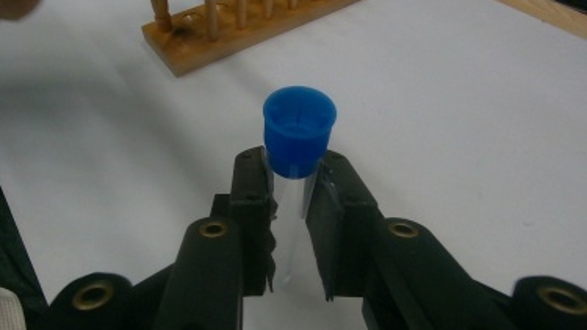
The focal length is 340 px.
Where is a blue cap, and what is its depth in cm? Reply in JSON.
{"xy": [299, 108], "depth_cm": 7.4}
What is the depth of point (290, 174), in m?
0.080
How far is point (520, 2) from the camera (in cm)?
41.2
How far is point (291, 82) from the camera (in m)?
0.295
